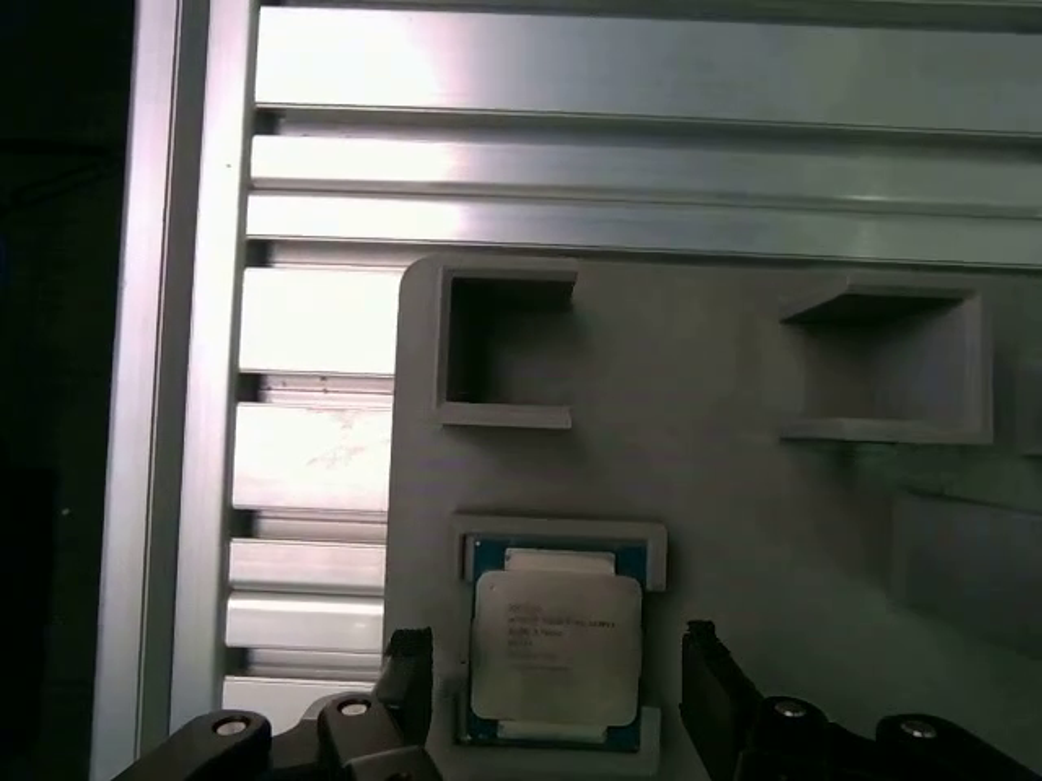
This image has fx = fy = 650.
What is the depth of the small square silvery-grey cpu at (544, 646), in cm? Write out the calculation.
Actual size: about 4.3 cm
Opposite edges: (473, 644), (641, 651)
Size in the image = sqrt((641 - 473)^2 + (651 - 644)^2) = 168 px
Depth = focal length * actual size / size in the image = 650 * 4.3 / 168 = 16.6 cm
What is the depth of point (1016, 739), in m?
0.178
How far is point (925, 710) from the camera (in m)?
0.179
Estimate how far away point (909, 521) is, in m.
0.176
